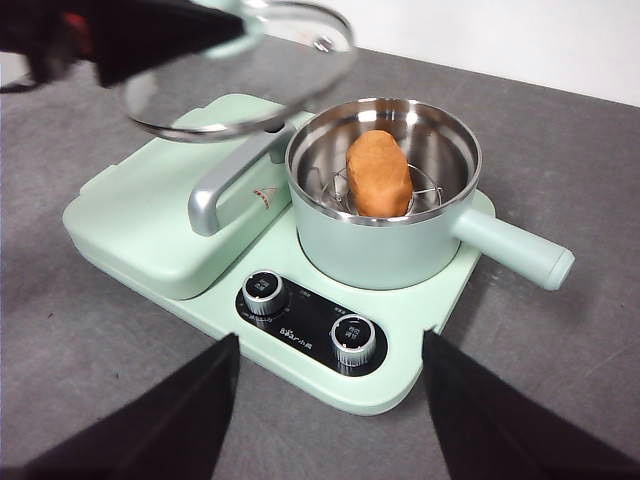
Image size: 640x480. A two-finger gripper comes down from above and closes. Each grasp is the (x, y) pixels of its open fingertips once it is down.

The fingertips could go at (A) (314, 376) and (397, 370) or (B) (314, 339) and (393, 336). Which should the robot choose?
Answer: B

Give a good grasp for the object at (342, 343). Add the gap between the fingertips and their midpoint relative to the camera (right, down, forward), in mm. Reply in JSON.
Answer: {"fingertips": [[318, 344], [390, 343]], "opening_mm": 54, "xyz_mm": [20, 80, 342]}

